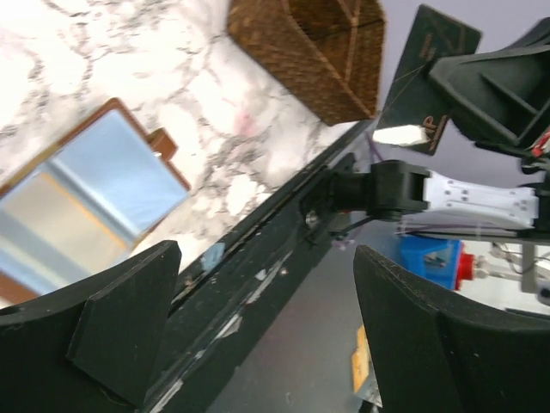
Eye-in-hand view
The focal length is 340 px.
[request] Left or right of the claw is the dark card?
[reply] right
[request] Along the gripper's forward direction, how far do the fingertips have left to the dark card?
[reply] 14.0 cm
